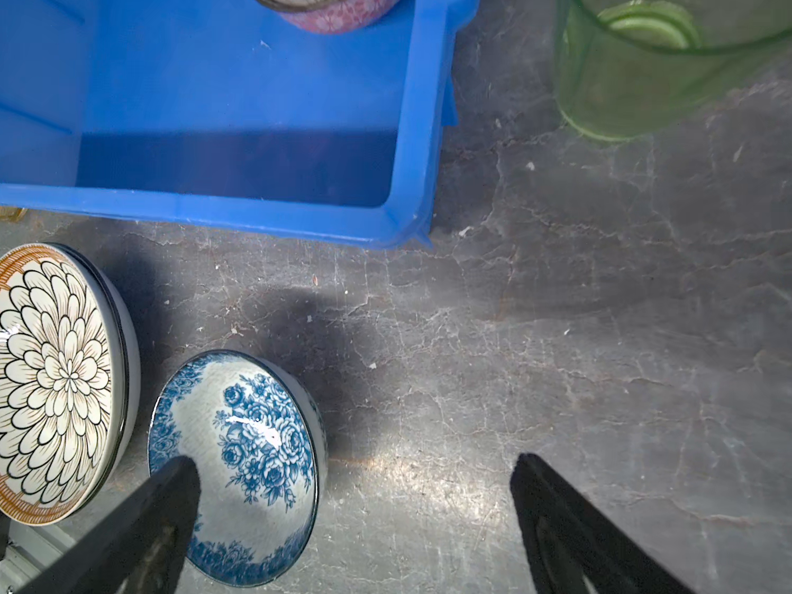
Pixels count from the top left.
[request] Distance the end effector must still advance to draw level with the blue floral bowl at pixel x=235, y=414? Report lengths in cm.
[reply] 11.7
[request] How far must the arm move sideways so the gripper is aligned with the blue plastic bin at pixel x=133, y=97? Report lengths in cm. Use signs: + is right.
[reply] -18.9
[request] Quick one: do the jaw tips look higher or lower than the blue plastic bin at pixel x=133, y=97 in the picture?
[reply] lower
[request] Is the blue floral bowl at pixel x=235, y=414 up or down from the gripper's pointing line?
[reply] down
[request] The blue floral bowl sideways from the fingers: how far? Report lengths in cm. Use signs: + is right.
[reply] -8.0
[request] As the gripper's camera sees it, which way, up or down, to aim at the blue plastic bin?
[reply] up
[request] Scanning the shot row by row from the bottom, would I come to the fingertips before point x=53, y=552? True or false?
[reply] false
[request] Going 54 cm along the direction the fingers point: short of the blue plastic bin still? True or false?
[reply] false
